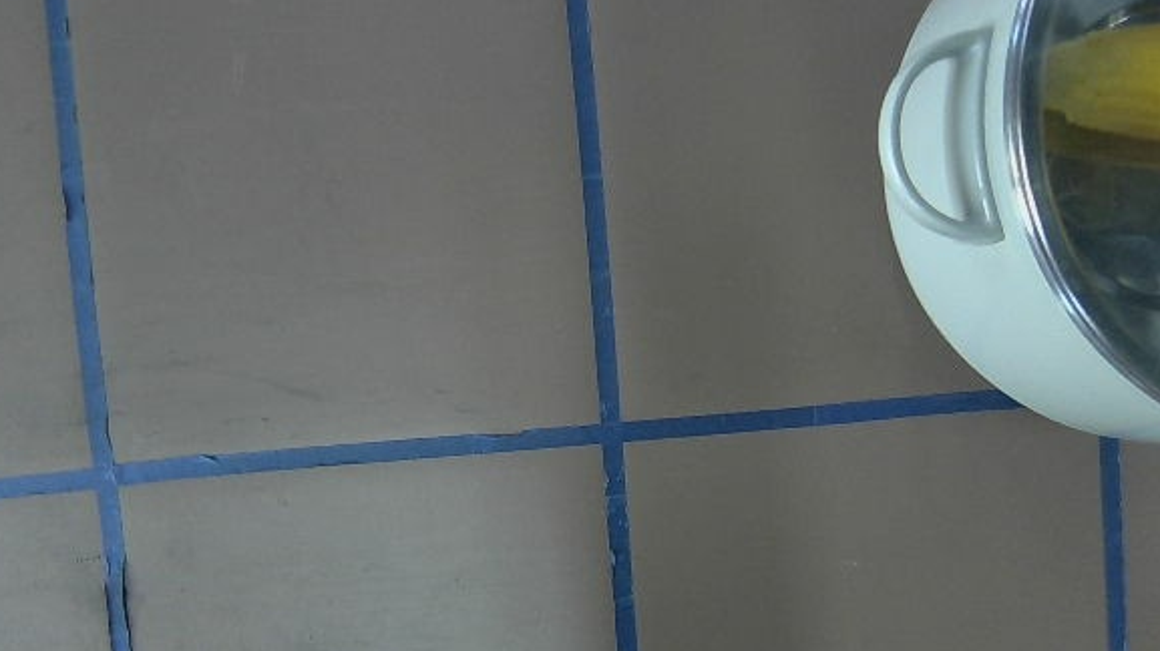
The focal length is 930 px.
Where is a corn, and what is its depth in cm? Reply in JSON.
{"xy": [1142, 79], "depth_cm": 35.4}
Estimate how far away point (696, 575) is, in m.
0.45
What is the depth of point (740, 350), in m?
0.44
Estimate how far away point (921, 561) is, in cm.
45.0
